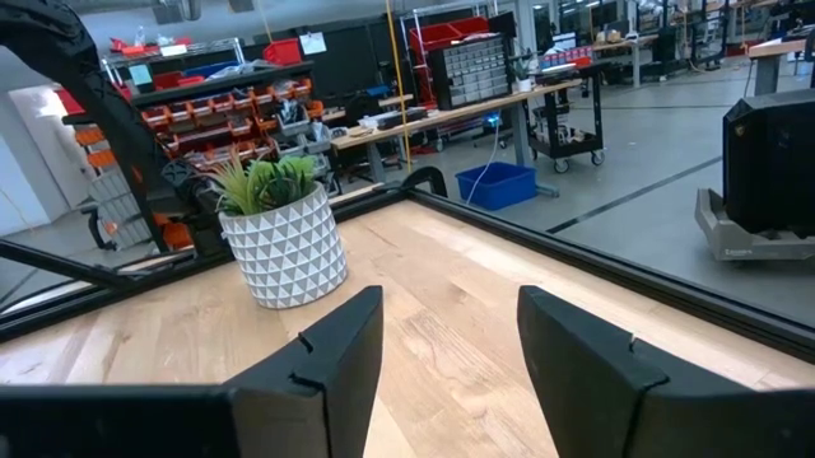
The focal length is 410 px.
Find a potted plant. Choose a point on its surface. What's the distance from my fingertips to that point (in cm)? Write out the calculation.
Where the fingertips would meet: pixel (449, 300), depth: about 10.9 cm
Potted plant: pixel (278, 224), depth: about 45.8 cm
Forward = object depth - fingertip depth = 45.8 - 10.9 = 34.9 cm
Right of the fingertips: about -15.7 cm
Down from the fingertips: about -2.5 cm
Straight-line distance = sqrt(forward^2 + right^2 + down^2) = sqrt(34.9^2 + (-15.7)^2 + (-2.5)^2) = 38.4 cm
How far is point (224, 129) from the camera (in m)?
2.01
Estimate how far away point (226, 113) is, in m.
2.00
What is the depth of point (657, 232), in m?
2.04
